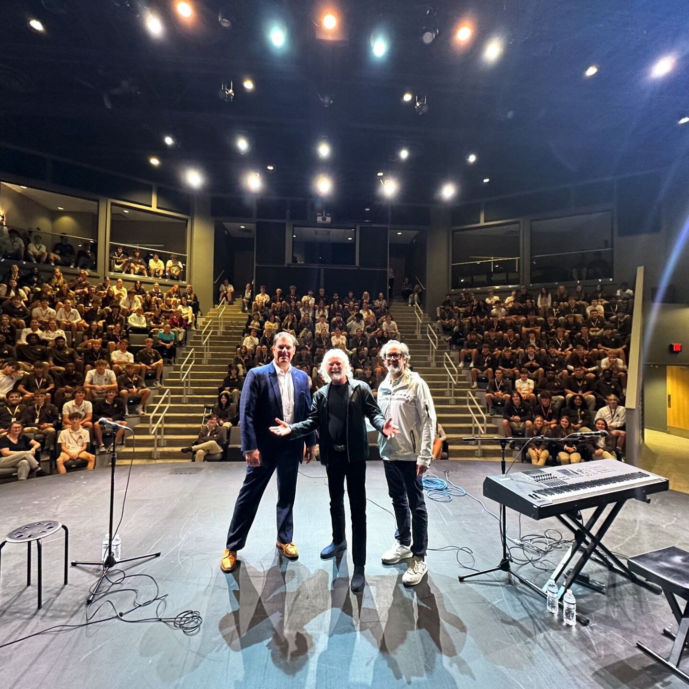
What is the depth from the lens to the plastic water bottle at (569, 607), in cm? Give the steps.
Edge pixels: (569, 588), (569, 626)
Actual size across the view ≈ 21.6 cm
Apparent size = 626 - 588 = 38 px
Focal length ≈ 350 px
Depth = focal length * actual size / apparent size = 350 * 21.6 / 38 = 198.9 cm
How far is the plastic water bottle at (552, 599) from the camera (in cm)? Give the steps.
Edge pixels: (552, 579), (553, 614)
Actual size across the view ≈ 21.7 cm
Apparent size = sqrt((553 - 552)^2 + (614 - 579)^2) = 35 px
Depth = focal length * actual size / apparent size = 350 * 21.7 / 35 = 217.0 cm
